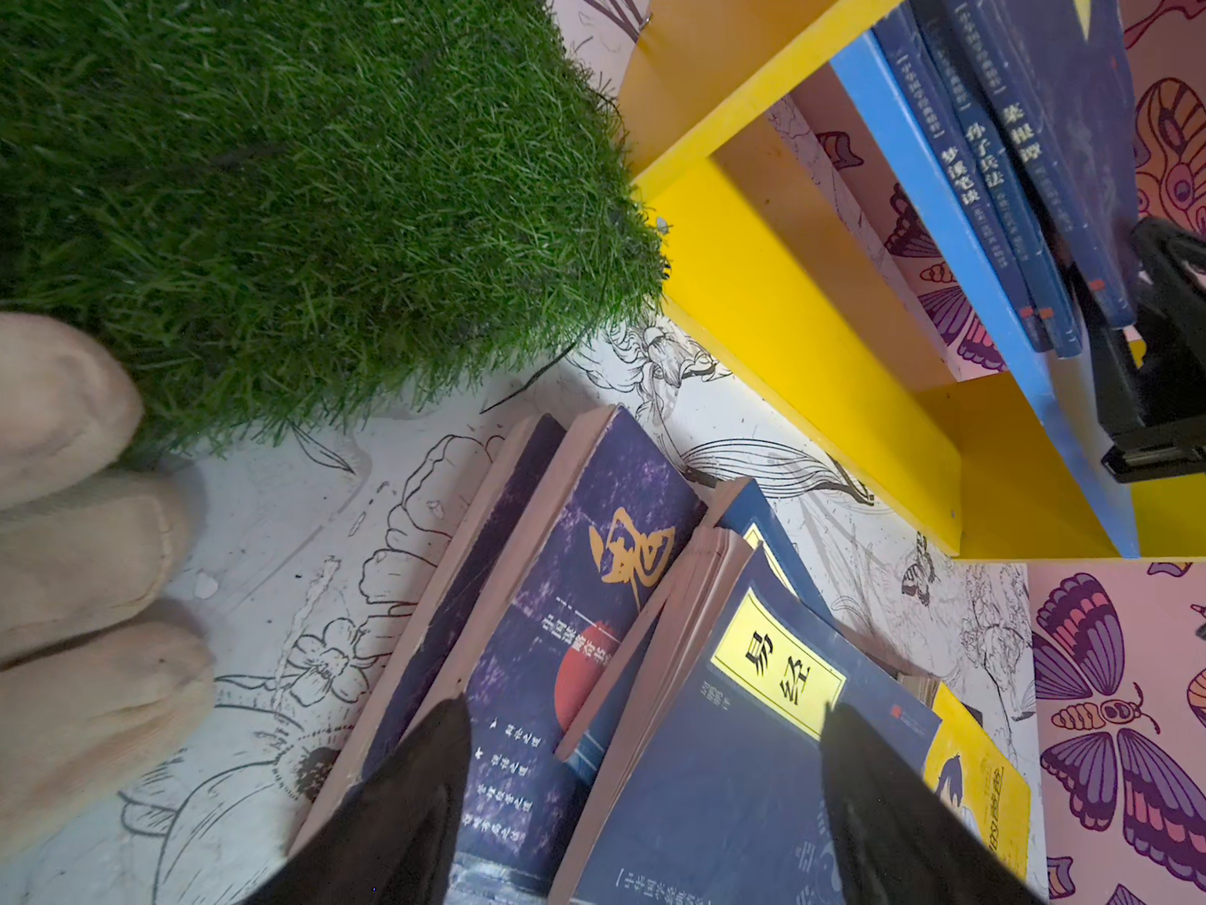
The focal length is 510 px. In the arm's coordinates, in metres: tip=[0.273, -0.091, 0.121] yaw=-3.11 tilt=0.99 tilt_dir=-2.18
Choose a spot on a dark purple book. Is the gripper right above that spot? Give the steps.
Dark purple book: at (629, 516)
Going straight down, the gripper lands at: (449, 679)
Gap right in the picture ≈ 0.060 m
Gap up in the picture ≈ 0.049 m
Picture right, in the arm's axes = (cos(yaw), sin(yaw)) = (cos(-3.11), sin(-3.11)) = (-1.000, -0.032)
Picture up, in the arm's axes = (-sin(yaw), cos(yaw)) = (0.032, -1.000)
Move = gap right × picture right + gap up × picture up = 0.060 × (-1.000, -0.032) + 0.049 × (0.032, -1.000) = (-0.058, -0.051) m
Target = tip + move = (0.273, -0.091) + (-0.058, -0.051) = (0.215, -0.142) m
Length of the move = √((-0.058)² + (-0.051)²) = 0.077 m
Lined up (within 0.02 m)? 0.077 ≥ 0.02, so no
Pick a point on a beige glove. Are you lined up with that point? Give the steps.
Beige glove: at (66, 541)
Going straight down, the gripper lands at: (449, 679)
Gap right in the picture ≈ -0.087 m
Gap up in the picture ≈ 0.034 m
Picture right, in the arm's axes = (cos(yaw), sin(yaw)) = (cos(-3.11), sin(-3.11)) = (-1.000, -0.032)
Picture up, in the arm's axes = (-sin(yaw), cos(yaw)) = (0.032, -1.000)
Move = gap right × picture right + gap up × picture up = -0.087 × (-1.000, -0.032) + 0.034 × (0.032, -1.000) = (0.088, -0.031) m
Target = tip + move = (0.273, -0.091) + (0.088, -0.031) = (0.361, -0.122) m
Length of the move = √(0.088² + (-0.031)²) = 0.093 m
Lined up (within 0.02 m)? 0.093 ≥ 0.02, so no
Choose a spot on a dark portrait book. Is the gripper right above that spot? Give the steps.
Dark portrait book: at (705, 821)
Going straight down, the gripper lands at: (449, 679)
Gap right in the picture ≈ 0.095 m
Gap up in the picture ≈ -0.055 m
Picture right, in the arm's axes = (cos(yaw), sin(yaw)) = (cos(-3.11), sin(-3.11)) = (-1.000, -0.032)
Picture up, in the arm's axes = (-sin(yaw), cos(yaw)) = (0.032, -1.000)
Move = gap right × picture right + gap up × picture up = 0.095 × (-1.000, -0.032) + (-0.055) × (0.032, -1.000) = (-0.097, 0.052) m
Target = tip + move = (0.273, -0.091) + (-0.097, 0.052) = (0.176, -0.039) m
Length of the move = √((-0.097)² + 0.052²) = 0.110 m
Lined up (within 0.02 m)? 0.110 ≥ 0.02, so no
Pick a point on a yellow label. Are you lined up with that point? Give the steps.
Yellow label: at (760, 654)
Going straight down, the gripper lands at: (449, 679)
Gap right in the picture ≈ 0.120 m
Gap up in the picture ≈ -0.001 m
Picture right, in the arm's axes = (cos(yaw), sin(yaw)) = (cos(-3.11), sin(-3.11)) = (-1.000, -0.032)
Picture up, in the arm's axes = (-sin(yaw), cos(yaw)) = (0.032, -1.000)
Move = gap right × picture right + gap up × picture up = 0.120 × (-1.000, -0.032) + (-0.001) × (0.032, -1.000) = (-0.120, -0.003) m
Target = tip + move = (0.273, -0.091) + (-0.120, -0.003) = (0.153, -0.094) m
Length of the move = √((-0.120)² + (-0.003)²) = 0.120 m
Lined up (within 0.02 m)? 0.120 ≥ 0.02, so no
